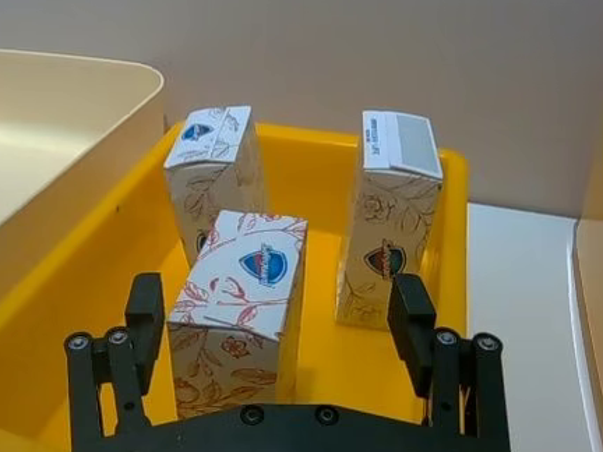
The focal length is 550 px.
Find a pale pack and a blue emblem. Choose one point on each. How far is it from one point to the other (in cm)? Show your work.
Pale pack: pixel (211, 166), depth ≈ 24.7 cm
Blue emblem: pixel (267, 264), depth ≈ 18.6 cm
Offset in the image plane ≈ 4.1 cm
Depth offset = 24.7 − 18.6 = 6.1 cm
Straight-line distance = √(offset in the image plane² + depth offset²) = √(4.1² + 6.1²) = 7.3 cm
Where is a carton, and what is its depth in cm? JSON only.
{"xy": [233, 321], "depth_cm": 16.4}
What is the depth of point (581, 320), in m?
0.298
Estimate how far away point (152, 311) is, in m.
0.160
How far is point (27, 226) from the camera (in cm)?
27.1
